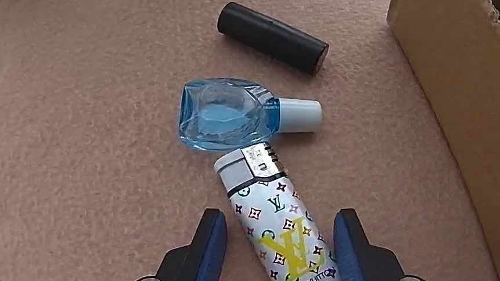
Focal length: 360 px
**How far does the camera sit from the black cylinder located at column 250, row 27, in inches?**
6.1 in

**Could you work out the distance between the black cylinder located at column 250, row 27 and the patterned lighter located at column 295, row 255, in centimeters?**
9.9 cm

